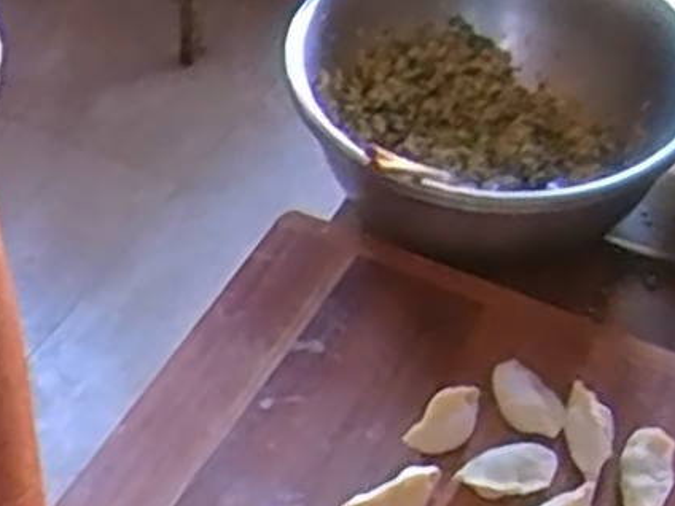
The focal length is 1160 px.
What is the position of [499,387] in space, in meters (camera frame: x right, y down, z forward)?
(0.089, 0.074, 0.643)

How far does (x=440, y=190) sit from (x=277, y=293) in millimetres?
121

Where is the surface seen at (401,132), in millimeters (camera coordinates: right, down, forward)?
(47, -87, 836)

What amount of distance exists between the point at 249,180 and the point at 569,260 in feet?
2.928

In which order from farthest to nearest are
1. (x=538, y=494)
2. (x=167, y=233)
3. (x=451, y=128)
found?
(x=167, y=233)
(x=451, y=128)
(x=538, y=494)

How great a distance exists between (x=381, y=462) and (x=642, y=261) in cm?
25.1

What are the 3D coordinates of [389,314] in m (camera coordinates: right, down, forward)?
(0.031, 0.036, 0.695)

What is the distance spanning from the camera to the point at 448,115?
2.784 ft

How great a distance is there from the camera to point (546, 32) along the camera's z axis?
830 millimetres

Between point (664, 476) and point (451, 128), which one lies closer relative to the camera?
point (664, 476)

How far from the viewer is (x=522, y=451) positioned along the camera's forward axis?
24.36 inches

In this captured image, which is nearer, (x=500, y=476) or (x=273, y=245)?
(x=500, y=476)

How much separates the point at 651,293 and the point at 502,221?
11.7 centimetres

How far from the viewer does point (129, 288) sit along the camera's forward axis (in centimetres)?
157.5

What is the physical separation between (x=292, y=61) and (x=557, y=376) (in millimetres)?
264

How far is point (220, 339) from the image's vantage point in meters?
0.678

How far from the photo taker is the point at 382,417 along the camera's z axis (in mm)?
648

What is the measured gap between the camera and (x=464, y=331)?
2.255 ft

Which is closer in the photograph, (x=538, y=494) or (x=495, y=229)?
(x=538, y=494)

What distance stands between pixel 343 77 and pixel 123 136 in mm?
959

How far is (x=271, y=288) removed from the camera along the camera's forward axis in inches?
28.11

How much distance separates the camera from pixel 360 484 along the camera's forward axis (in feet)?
2.016

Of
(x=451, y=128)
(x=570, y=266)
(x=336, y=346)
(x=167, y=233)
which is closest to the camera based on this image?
(x=336, y=346)
